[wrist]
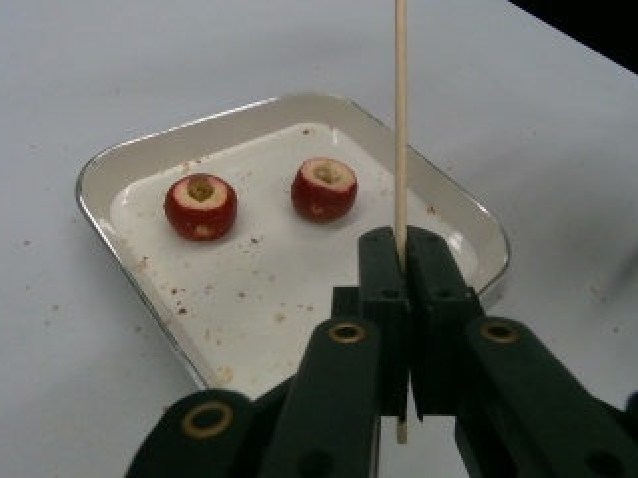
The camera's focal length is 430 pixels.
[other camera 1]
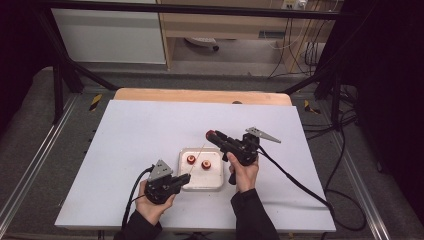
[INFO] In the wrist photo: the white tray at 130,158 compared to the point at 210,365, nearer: The point at 210,365.
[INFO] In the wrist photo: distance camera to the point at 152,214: 197 mm.
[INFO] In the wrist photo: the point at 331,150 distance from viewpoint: 243 mm.
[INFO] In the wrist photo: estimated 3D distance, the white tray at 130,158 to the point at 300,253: 88 mm.
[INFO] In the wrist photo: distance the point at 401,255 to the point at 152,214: 142 mm.
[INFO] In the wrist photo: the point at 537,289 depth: 204 mm.
